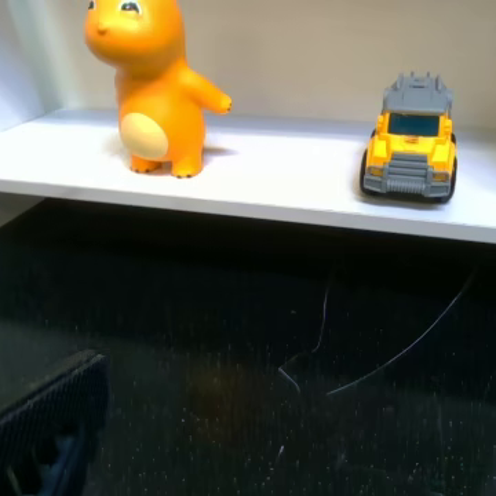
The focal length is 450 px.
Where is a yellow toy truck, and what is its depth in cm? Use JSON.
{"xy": [411, 163], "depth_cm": 28.0}
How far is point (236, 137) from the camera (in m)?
0.43
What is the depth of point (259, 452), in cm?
25.2
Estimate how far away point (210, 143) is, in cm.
41.7
